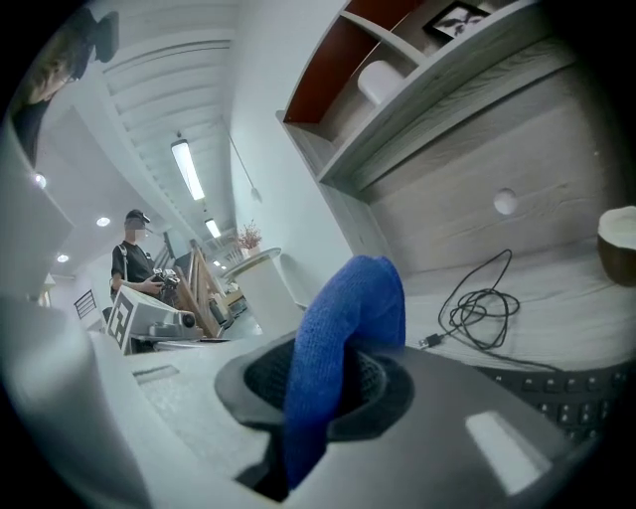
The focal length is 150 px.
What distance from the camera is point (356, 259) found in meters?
0.103

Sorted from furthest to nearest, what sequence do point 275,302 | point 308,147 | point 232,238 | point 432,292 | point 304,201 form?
point 232,238 → point 275,302 → point 304,201 → point 308,147 → point 432,292

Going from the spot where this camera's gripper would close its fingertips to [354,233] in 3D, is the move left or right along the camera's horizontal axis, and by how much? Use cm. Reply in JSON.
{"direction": "right", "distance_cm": 9.5}

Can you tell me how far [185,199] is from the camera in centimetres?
215.9

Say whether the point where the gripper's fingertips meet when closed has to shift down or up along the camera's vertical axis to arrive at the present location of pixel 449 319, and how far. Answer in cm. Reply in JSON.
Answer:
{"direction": "down", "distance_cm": 5.1}

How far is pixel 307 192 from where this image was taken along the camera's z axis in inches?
28.24

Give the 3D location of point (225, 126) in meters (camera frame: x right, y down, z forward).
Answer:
(-1.129, -1.530, 1.301)

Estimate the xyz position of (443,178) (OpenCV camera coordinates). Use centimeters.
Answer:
(26.1, -15.7, 23.9)

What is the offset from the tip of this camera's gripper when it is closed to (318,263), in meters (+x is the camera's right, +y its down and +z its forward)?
(0.005, 0.014, 0.846)

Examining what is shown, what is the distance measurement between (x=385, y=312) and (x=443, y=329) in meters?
0.176

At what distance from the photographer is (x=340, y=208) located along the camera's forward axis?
1.174 ft

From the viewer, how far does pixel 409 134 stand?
233 millimetres

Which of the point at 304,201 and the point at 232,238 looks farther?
the point at 232,238

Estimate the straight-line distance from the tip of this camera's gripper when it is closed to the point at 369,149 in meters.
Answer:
0.352

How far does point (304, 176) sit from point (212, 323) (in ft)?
8.135

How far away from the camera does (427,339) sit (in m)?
0.172

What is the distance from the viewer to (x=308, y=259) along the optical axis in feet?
3.423

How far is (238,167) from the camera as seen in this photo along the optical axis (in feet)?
4.836

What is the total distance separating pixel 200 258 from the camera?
2.949m

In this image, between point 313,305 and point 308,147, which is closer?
point 313,305

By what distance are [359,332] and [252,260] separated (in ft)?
2.868

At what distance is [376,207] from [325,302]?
389 millimetres

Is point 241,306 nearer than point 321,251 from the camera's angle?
No

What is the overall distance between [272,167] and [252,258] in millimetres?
599

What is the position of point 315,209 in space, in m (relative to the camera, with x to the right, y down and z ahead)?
(-0.016, -0.222, 0.730)

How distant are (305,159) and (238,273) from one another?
0.790 metres

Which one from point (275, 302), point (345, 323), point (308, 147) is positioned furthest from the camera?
point (275, 302)
